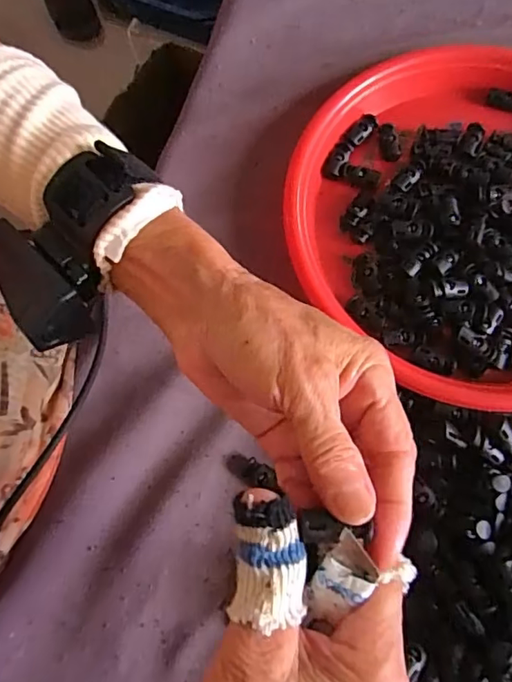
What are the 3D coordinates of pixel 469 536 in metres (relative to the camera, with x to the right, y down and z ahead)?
(0.119, 0.106, 0.295)

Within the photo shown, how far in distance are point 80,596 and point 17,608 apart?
0.116 ft

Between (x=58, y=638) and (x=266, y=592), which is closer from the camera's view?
(x=266, y=592)

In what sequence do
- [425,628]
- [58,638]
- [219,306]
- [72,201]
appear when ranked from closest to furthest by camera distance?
[219,306], [72,201], [425,628], [58,638]

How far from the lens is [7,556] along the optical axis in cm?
32.1

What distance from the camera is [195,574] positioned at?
1.063 ft

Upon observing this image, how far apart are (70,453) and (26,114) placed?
0.200 meters

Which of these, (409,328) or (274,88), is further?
(274,88)

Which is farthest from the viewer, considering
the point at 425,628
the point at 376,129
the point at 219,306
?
the point at 376,129

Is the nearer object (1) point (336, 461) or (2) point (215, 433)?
(1) point (336, 461)

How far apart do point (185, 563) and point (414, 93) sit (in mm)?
363

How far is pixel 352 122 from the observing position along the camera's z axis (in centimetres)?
37.4

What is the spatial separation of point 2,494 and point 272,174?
0.264 m

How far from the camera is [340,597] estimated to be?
0.638 feet

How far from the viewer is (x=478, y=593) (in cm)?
28.8

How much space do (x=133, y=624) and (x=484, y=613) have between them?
0.637ft

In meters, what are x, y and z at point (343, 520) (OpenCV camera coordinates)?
(0.032, 0.063, 0.191)

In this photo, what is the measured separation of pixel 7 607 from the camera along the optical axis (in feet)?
1.058

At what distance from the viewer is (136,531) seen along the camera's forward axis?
0.326m

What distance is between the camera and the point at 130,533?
1.074 ft

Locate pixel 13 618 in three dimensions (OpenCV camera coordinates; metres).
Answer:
(-0.138, 0.157, 0.322)

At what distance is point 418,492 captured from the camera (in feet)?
1.001

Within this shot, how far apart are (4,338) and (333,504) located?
0.224m
